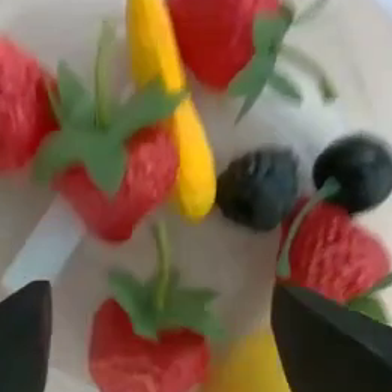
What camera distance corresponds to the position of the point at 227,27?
0.128 meters

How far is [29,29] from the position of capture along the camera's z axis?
13.1cm

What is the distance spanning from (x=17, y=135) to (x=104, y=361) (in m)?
0.060

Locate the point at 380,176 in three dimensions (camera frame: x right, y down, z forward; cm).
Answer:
(5.1, -0.5, 14.7)

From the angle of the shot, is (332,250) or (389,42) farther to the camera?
(389,42)

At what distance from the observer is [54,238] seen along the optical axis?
13.3 cm

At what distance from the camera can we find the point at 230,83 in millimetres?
137

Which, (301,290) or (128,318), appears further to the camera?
(128,318)

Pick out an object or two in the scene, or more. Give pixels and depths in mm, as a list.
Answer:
- produce (140, 353): 122 mm

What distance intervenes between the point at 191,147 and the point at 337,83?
0.237 ft

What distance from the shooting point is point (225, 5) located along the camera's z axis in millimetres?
127

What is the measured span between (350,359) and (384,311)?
0.071 meters

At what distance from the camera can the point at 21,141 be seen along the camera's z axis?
0.354ft

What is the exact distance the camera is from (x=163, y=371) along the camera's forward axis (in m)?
0.121

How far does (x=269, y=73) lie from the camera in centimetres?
14.3

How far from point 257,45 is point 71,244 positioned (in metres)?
0.073

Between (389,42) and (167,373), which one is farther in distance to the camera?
(389,42)

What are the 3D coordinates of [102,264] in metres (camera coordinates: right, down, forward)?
(-0.027, 0.020, 0.139)
